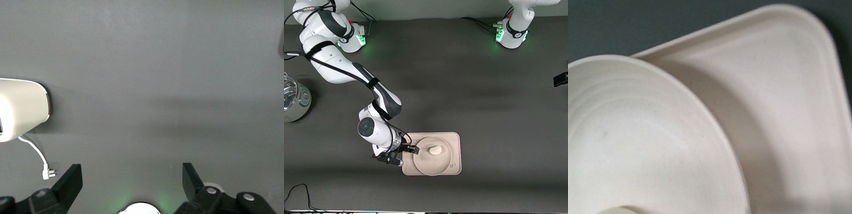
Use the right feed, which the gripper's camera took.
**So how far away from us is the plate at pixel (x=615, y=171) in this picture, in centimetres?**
27 cm

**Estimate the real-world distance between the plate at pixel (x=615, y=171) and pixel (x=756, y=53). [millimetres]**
138 mm

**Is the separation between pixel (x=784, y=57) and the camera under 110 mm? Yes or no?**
no

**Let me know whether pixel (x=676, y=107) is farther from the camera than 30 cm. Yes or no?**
no

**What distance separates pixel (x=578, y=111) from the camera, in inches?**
11 in

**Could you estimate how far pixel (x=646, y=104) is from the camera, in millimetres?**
253 mm

